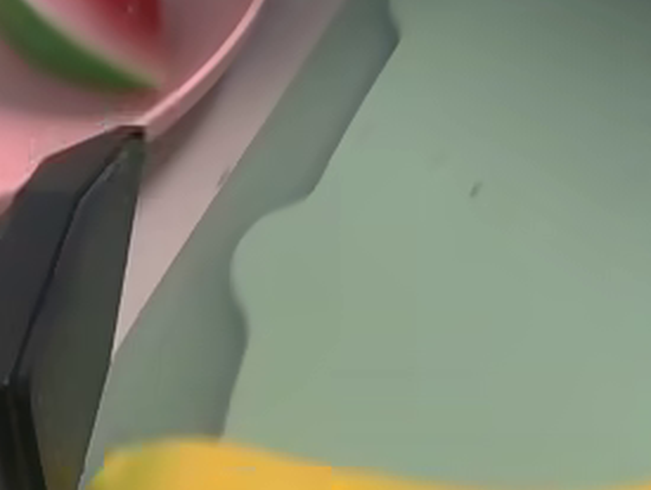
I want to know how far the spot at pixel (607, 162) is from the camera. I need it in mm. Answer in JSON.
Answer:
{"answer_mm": 249}
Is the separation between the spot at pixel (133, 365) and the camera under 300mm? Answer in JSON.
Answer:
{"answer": true}
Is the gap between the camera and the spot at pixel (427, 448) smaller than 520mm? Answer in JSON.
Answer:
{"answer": true}
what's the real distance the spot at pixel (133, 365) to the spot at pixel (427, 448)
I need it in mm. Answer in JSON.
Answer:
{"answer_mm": 72}
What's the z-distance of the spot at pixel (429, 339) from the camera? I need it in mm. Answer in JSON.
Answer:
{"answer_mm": 224}
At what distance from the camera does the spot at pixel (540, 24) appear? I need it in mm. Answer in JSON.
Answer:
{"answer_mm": 279}
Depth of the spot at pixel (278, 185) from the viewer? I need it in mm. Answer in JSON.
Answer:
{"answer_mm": 252}
